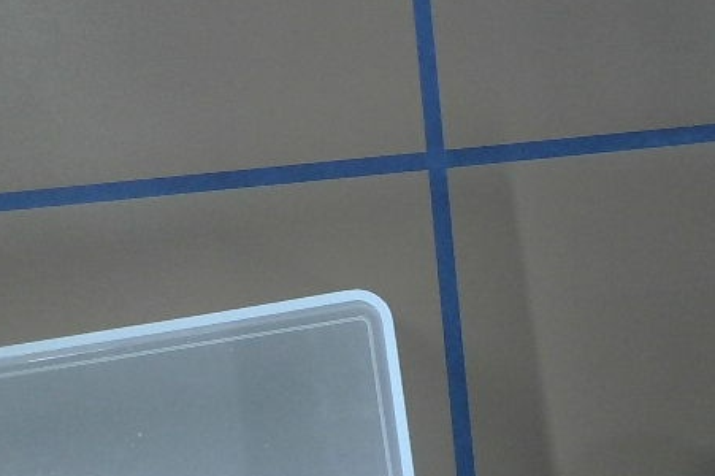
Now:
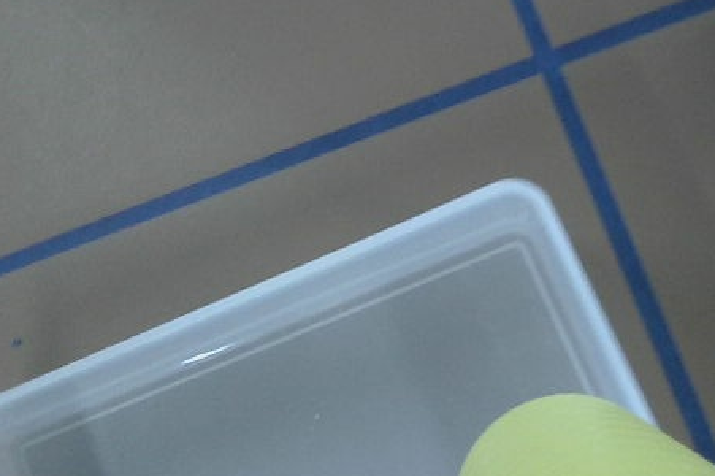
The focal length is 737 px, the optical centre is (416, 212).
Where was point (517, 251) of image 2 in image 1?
[362, 324]
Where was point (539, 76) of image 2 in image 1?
[426, 172]
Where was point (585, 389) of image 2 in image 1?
[386, 459]
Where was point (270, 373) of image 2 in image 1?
[105, 382]
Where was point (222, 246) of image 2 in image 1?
[89, 251]
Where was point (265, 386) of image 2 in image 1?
[97, 393]
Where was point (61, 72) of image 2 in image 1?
out of view
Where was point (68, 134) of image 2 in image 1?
out of view
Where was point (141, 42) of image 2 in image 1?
[60, 32]
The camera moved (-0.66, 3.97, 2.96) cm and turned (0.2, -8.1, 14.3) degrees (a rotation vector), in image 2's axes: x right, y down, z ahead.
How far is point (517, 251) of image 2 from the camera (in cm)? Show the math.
Match in image 1: (362, 324)
Lens distortion: small
With the camera's turn undone = (362, 324) rotated by (-0.2, 8.1, -14.3) degrees = (495, 324)
Parallax in y = 324 - 251 = 73 px
Pixels from centre = 324 - 212 = 112 px
Depth = (focal length · move down - pixels from centre · move ahead) / parallax = (737 · 3.97 - 112 · 2.96) / 73 = (2925.89 - 331.52) / 73 = 2594.37 / 73 = 35.5 cm
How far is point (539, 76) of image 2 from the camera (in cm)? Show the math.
Match in image 1: (426, 172)
Lens distortion: small
With the camera's turn undone = (426, 172) rotated by (-0.2, 8.1, -14.3) degrees = (520, 160)
Parallax in y = 160 - 76 = 84 px
Pixels from centre = 160 - 212 = -52 px
Depth = (focal length · move down - pixels from centre · move ahead) / parallax = (737 · 3.97 - (-52) · 2.96) / 84 = (2925.89 - (-153.92)) / 84 = 3079.81 / 84 = 36.7 cm
